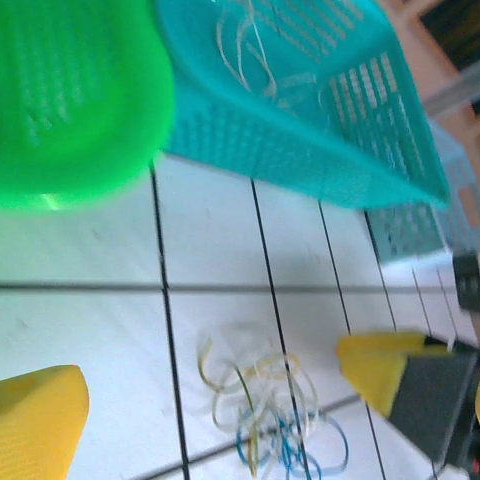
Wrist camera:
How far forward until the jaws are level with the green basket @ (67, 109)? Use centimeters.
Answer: around 11.7 centimeters
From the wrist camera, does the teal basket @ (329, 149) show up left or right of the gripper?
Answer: right
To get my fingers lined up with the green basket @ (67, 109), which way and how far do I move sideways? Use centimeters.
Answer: 9.6 centimeters left
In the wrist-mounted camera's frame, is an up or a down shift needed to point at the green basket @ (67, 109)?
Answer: up
